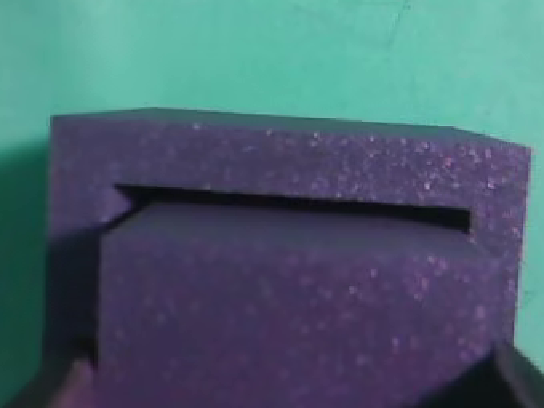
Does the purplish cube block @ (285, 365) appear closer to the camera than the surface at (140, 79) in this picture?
Yes
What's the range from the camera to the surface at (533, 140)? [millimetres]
The surface at (533, 140) has a depth from the camera of 213 millimetres.
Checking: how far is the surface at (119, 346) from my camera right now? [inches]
The surface at (119, 346) has a depth from the camera of 4.1 inches.
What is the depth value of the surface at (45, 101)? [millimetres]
The distance from the camera to the surface at (45, 101) is 217 millimetres.
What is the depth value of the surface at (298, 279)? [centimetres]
Along the camera's viewing axis, the surface at (298, 279) is 10.3 centimetres out.
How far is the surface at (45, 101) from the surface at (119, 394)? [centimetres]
In the real scene, the surface at (45, 101) and the surface at (119, 394) are separated by 13.1 centimetres, point to point.
